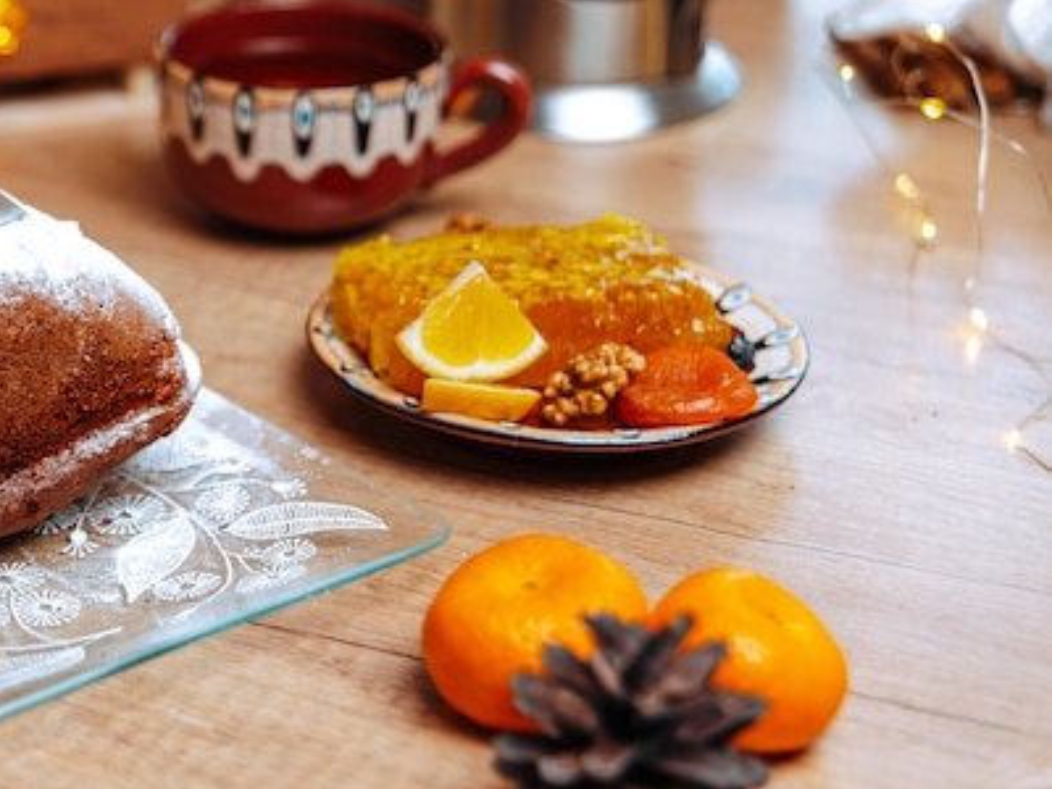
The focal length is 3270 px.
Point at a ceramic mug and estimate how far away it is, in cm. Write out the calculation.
Pixel: (322, 111)
Edges: (161, 111), (529, 109)
Span in pixels = √((529 - 161)² + (111 - 109)²) = 368 px
Actual span ≈ 12.7 cm
Depth = focal length · actual span / span in pixels = 3270 · 12.7 / 368 = 112.9 cm
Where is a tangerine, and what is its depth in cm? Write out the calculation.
Pixel: (519, 619)
Edges: (430, 679), (608, 556)
Span in pixels = √((608 - 430)² + (679 - 556)²) = 216 px
Actual span ≈ 5.7 cm
Depth = focal length · actual span / span in pixels = 3270 · 5.7 / 216 = 86.3 cm
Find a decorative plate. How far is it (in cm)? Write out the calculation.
Pixel: (729, 301)
Edges: (351, 390), (803, 369)
Span in pixels = √((803 - 351)² + (390 - 369)²) = 452 px
Actual span ≈ 14.0 cm
Depth = focal length · actual span / span in pixels = 3270 · 14.0 / 452 = 101.3 cm
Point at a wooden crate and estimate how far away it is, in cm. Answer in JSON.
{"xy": [56, 19], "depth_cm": 126.5}
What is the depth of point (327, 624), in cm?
90.1
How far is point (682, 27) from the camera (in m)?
1.253
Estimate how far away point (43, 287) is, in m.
0.923
